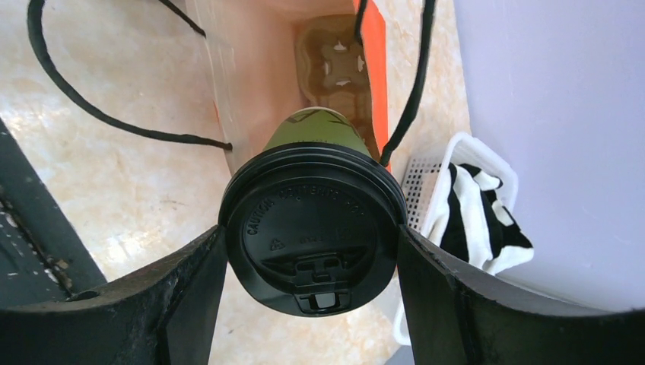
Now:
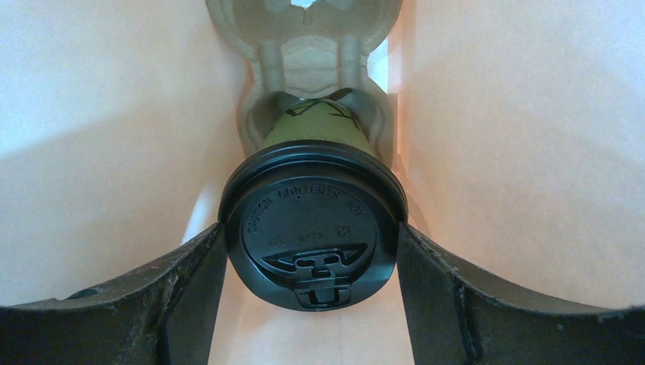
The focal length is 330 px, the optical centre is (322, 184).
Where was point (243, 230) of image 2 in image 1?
moved
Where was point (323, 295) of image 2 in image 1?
moved
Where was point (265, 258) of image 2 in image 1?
moved
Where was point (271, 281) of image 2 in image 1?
moved
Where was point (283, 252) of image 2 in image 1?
moved
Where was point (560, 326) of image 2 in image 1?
on the gripper
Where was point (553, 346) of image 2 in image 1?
on the gripper
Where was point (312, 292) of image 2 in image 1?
moved
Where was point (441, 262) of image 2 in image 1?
on the gripper
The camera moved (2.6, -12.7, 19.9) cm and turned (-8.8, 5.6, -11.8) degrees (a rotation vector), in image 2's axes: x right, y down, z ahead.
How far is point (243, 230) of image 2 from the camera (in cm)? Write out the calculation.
Match in image 1: it moved, so can't triangulate
Estimated depth ~ 13.9 cm
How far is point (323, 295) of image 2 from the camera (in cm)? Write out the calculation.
Match in image 1: it moved, so can't triangulate
Estimated depth ~ 15.2 cm
